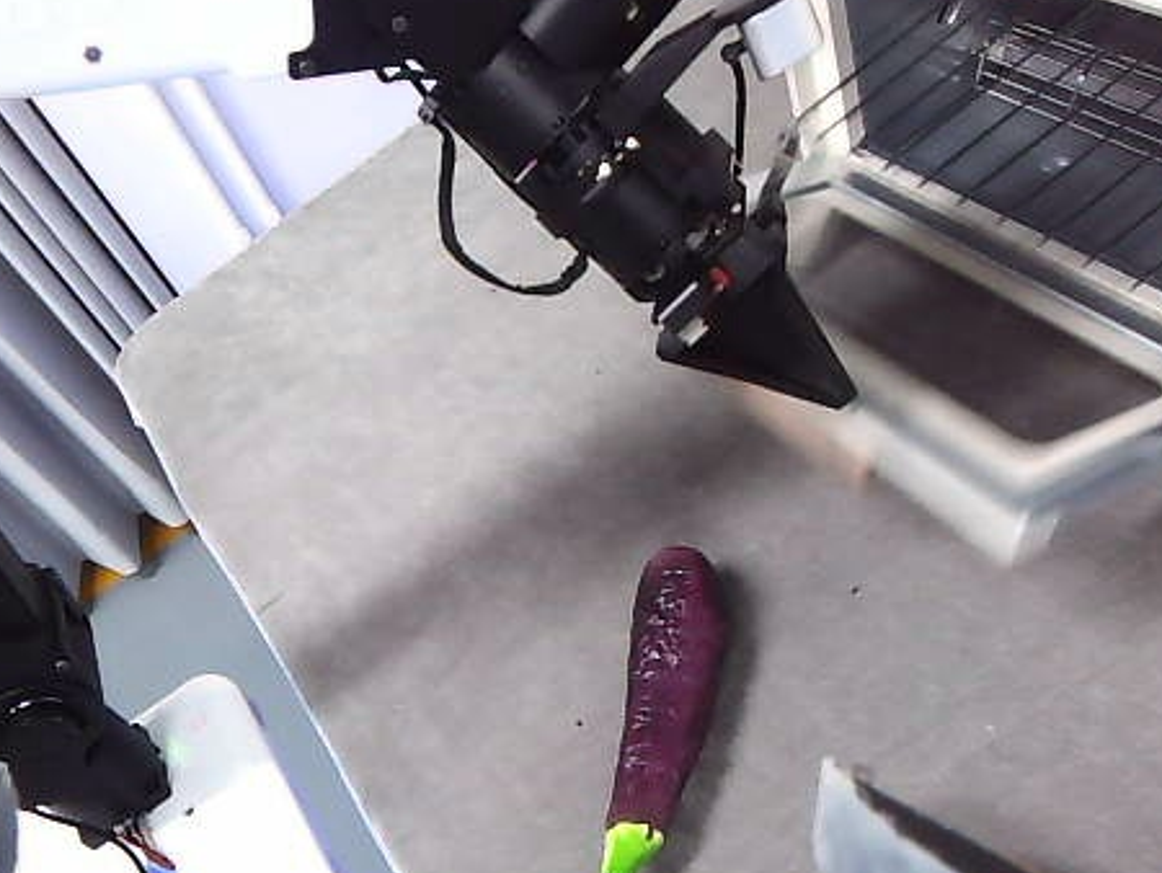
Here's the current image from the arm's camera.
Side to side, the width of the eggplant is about 38mm.
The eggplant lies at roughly 534mm from the camera.
